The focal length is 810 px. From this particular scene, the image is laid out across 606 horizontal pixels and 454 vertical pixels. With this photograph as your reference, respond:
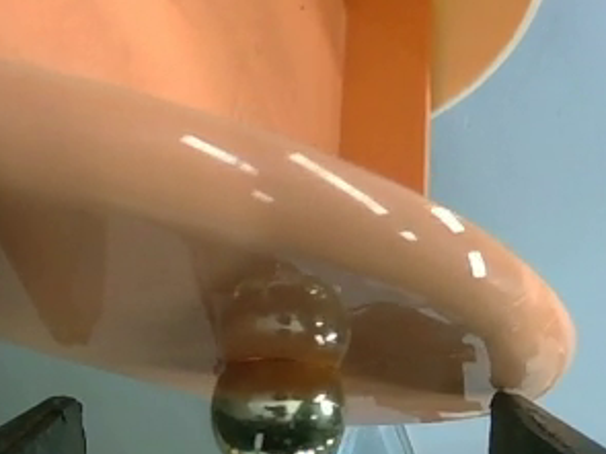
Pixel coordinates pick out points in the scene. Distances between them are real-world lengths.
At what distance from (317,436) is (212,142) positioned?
6.2 centimetres

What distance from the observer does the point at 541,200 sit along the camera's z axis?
0.661 metres

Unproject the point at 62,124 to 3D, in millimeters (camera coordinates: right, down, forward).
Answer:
(-23, -9, 76)

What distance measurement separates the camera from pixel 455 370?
131 millimetres

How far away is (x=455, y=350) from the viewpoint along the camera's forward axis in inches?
4.74

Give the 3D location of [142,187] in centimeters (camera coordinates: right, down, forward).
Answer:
(-1.6, -0.4, 7.9)

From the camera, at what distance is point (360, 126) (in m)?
0.255

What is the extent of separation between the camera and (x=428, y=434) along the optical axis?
84.5 centimetres

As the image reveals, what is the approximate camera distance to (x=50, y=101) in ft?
0.248

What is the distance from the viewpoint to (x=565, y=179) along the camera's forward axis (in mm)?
646

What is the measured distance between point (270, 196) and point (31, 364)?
30.9cm

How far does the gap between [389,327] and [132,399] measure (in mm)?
341

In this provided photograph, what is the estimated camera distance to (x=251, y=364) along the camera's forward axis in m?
0.128

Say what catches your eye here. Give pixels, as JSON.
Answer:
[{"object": "orange drawer", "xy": [21, 1]}]

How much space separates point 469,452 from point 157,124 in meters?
0.830
